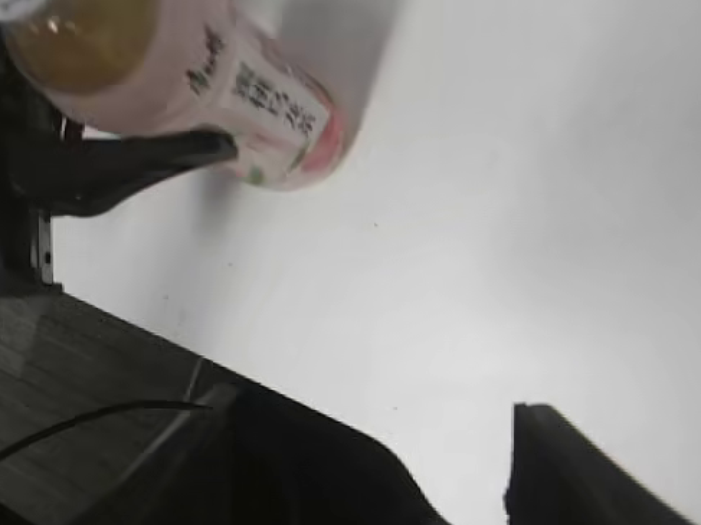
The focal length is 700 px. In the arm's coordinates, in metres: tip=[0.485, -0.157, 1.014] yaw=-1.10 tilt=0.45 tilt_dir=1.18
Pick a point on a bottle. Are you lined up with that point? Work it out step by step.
Bottle: pixel (130, 64)
Spot straight below the gripper: (507, 322)
Offset right in the image ≈ -0.086 m
Offset up in the image ≈ 0.085 m
Image right, in the arm's axes = (cos(yaw), sin(yaw)) = (cos(-1.10), sin(-1.10)) = (0.454, -0.891)
Image up, in the arm's axes = (-sin(yaw), cos(yaw)) = (0.891, 0.454)
Move = offset right × image right + offset up × image up = -0.086 × (0.454, -0.891) + 0.085 × (0.891, 0.454) = (0.037, 0.115) m
Target = tip + move = (0.485, -0.157) + (0.037, 0.115) = (0.522, -0.042) m
Distance to move = √(0.037² + 0.115²) = 0.121 m
Lined up (within 0.02 m)? 0.121 ≥ 0.02, so no
